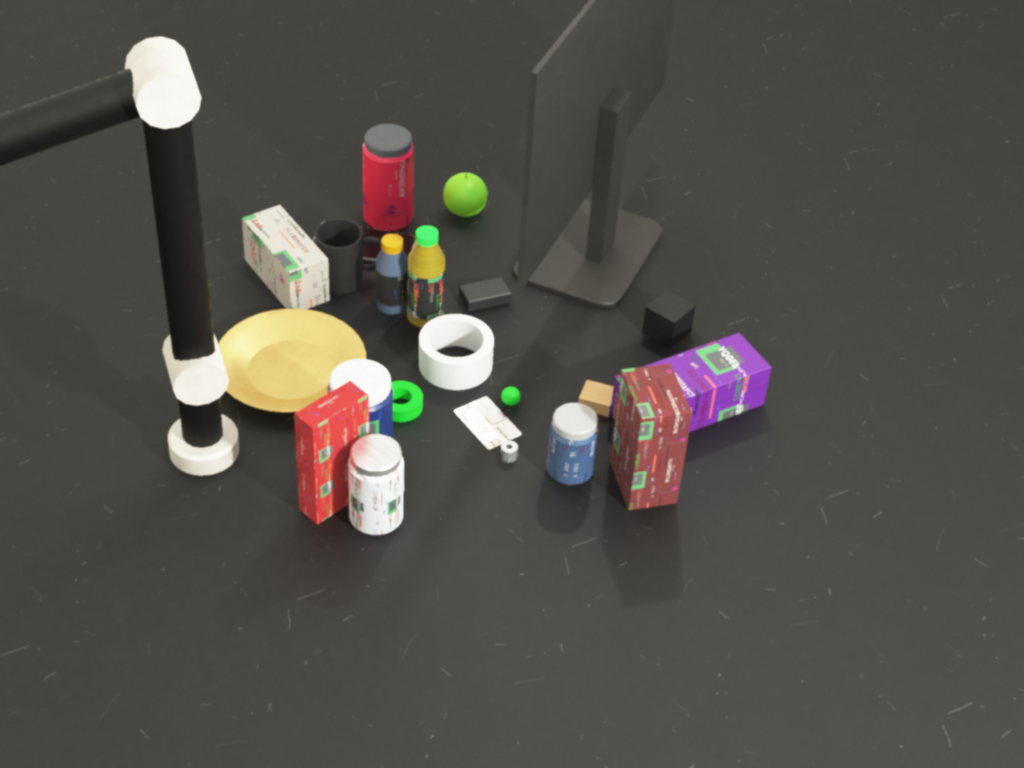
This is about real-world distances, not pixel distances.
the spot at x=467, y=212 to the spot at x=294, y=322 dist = 0.35 m
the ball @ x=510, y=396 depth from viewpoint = 2.31 m
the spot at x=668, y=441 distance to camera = 2.13 m
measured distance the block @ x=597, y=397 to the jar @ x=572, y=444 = 0.16 m
